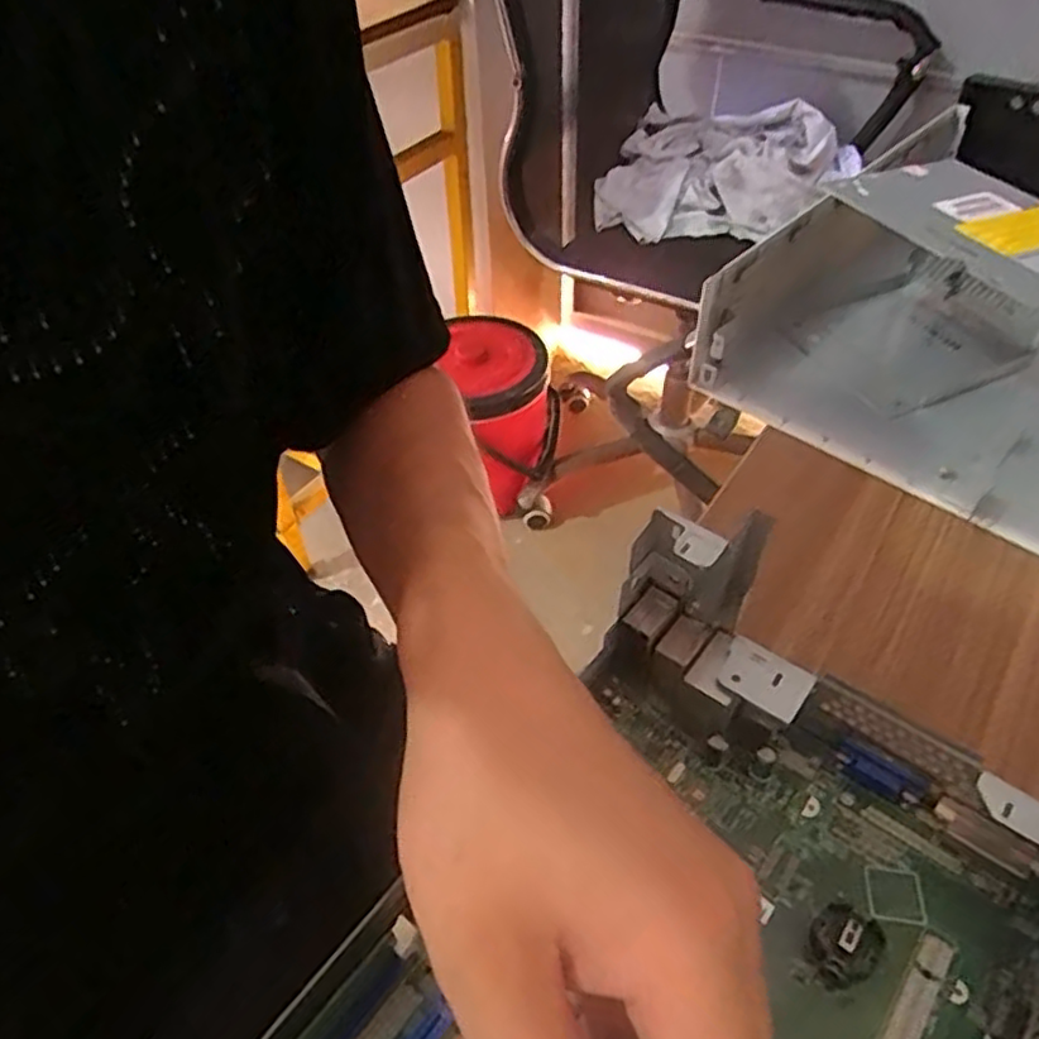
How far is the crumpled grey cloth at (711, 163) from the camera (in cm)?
102.2
